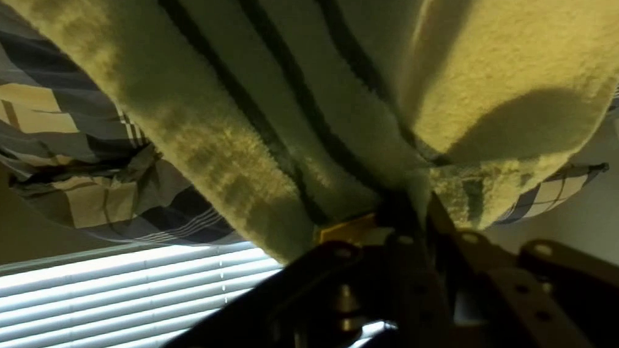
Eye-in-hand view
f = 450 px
From this vantage point, how far off is the point at (73, 92)?
A: 48 cm
B: 98 cm
A
For the log: distance between the point at (33, 166) and the point at (399, 187)?
A: 125 cm
B: 360 cm
C: 212 cm
D: 74 cm
D
Checking: how far is the point at (157, 274) from my camera right now?
A: 295 cm
B: 145 cm
C: 71 cm
D: 604 cm
B
Where along the depth axis is the point at (399, 187), counting from the camera?
A: 16 cm
B: 8 cm
A
What distance is the point at (76, 301) from the camera at?
A: 140 cm
B: 237 cm
A
am i right that the point at (15, 114) is further from camera than the point at (33, 166)
A: Yes
B: No
B
depth from camera for the point at (56, 192)
A: 124 cm
B: 74 cm
B
The point at (76, 301) from the point at (56, 192), distance?
A: 147 cm
B: 80 cm
B
